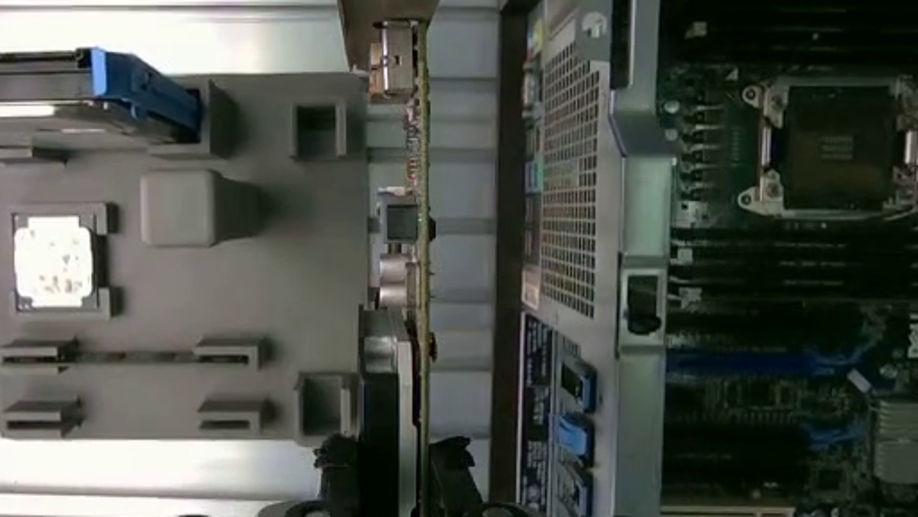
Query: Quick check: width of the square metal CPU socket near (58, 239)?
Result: 50 millimetres
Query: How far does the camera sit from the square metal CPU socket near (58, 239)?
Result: 392 millimetres
